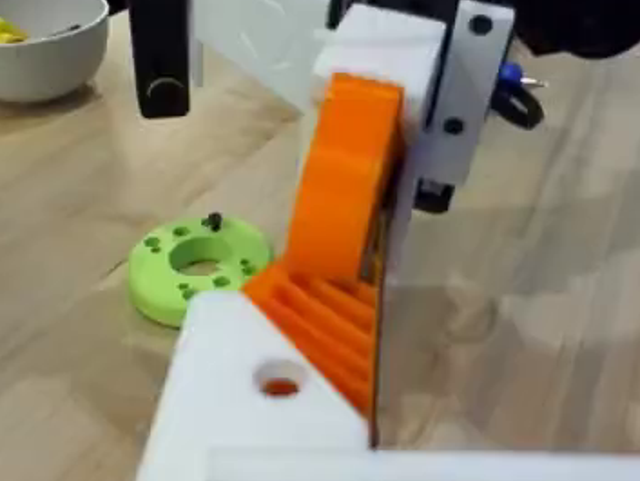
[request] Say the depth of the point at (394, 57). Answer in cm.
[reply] 19.2
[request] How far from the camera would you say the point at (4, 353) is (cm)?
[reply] 38.3
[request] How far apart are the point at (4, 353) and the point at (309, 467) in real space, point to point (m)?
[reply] 0.325
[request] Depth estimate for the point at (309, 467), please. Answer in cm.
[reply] 10.9
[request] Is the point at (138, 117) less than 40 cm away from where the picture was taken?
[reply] no
